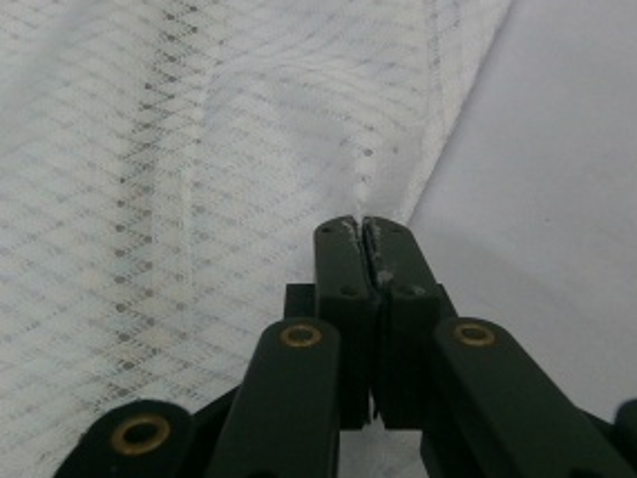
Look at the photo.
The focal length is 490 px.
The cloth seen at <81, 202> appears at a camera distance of 12.5 cm.
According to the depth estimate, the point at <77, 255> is 11.7 cm from the camera.
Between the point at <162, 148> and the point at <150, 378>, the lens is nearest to the point at <150, 378>.
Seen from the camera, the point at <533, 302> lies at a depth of 10.4 cm.
